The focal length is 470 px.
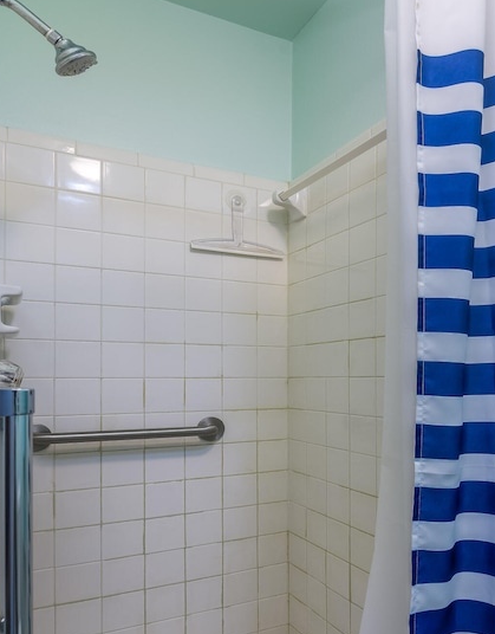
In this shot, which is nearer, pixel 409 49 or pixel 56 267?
pixel 409 49

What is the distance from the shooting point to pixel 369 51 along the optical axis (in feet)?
4.48

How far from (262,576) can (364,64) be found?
161cm

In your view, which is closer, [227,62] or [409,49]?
[409,49]

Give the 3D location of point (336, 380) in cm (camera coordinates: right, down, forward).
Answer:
(27, 19, 137)

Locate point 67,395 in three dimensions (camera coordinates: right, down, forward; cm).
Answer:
(-50, 23, 136)

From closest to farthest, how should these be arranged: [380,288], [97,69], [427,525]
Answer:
[427,525] < [380,288] < [97,69]

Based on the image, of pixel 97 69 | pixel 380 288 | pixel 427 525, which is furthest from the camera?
pixel 97 69

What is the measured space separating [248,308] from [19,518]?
1.18 m

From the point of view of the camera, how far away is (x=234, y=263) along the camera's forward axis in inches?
62.7

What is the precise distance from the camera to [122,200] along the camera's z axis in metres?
1.49

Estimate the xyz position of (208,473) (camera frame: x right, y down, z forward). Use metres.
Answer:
(-0.12, 0.50, 1.47)

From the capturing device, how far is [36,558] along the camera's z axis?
1299 millimetres

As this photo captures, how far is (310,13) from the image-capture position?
1.63m

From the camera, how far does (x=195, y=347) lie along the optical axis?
1.51m

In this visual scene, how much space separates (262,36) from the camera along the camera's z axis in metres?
1.74

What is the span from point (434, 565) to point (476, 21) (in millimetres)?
841

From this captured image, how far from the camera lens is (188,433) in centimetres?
140

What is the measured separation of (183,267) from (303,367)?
1.63 ft

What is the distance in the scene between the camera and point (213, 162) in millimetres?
1615

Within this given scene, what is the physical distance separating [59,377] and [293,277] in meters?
0.80

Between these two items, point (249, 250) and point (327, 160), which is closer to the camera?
point (327, 160)

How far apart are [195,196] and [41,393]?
0.75 metres
